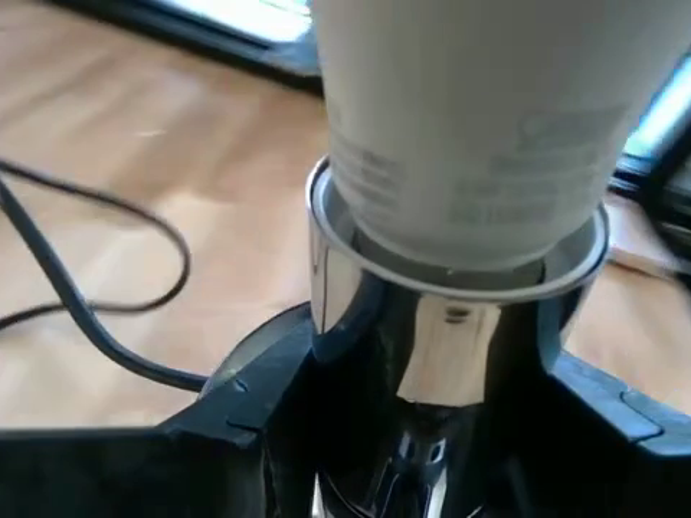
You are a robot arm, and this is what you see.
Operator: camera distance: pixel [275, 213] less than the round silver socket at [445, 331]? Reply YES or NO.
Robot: NO
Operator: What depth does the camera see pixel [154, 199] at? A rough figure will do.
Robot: I'd say 32 cm.
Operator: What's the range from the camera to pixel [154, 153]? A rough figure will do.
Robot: About 36 cm from the camera.
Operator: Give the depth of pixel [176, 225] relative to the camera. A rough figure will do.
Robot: Close to 31 cm.
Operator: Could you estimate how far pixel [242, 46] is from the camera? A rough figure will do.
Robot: That's 51 cm.
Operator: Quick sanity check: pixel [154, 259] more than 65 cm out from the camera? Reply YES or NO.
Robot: NO
